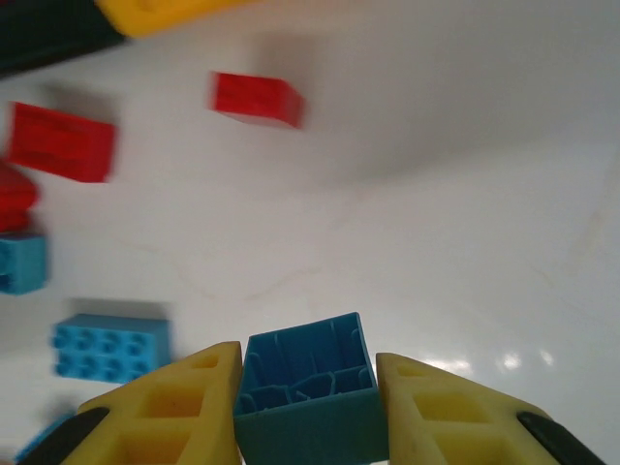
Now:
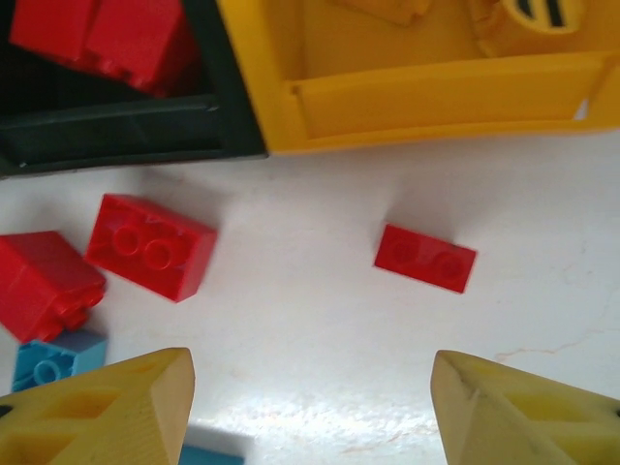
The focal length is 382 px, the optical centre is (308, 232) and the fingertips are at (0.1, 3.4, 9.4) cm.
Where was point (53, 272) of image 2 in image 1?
out of view
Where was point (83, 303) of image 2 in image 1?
[17, 204]
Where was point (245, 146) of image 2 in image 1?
[99, 39]
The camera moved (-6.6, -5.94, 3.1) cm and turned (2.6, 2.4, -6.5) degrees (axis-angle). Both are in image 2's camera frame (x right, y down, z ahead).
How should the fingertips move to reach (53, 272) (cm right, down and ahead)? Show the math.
Match in image 1: out of view, so can't triangulate
Depth: about 16.8 cm
Right of the camera = (x - centre x) * depth / focal length = (53 - 308) * 16.8 / 382 = -11.2 cm
Down from the camera = (y - centre y) * depth / focal length = (272 - 232) * 16.8 / 382 = 1.8 cm
From the fingertips = (right, down, depth) - fingertips = (-11.2, 1.8, 16.8) - (0.1, 3.4, 9.4) = (-11.3, -1.6, 7.4) cm
Is that point where the fingertips would close? no
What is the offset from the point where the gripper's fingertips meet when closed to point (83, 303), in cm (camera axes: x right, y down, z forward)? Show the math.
Match in image 1: (17, 204)
Lens distortion: small
Without the rotation = (17, 204) rotated by (-2.6, -2.4, 6.5) degrees = (-3, 186)
Disparity in y = 186 - 303 = -117 px
Pixels from centre = 186 - 232 = -46 px
Depth = (focal length * move down - pixels from centre * move ahead) / disparity = (382 * (-5.94) - (-46) * 3.1) / (-117) = (-2269.08 - (-142.6)) / (-117) = -2126.48 / (-117) = 18.2 cm
Right of the camera = (x - centre x) * depth / focal length = (83 - 308) * 18.2 / 382 = -10.7 cm
Down from the camera = (y - centre y) * depth / focal length = (303 - 232) * 18.2 / 382 = 3.4 cm
From the fingertips = (right, down, depth) - fingertips = (-10.7, 3.4, 18.2) - (0.1, 3.4, 9.4) = (-10.8, 0.0, 8.8) cm
Is that point where the fingertips would close? no
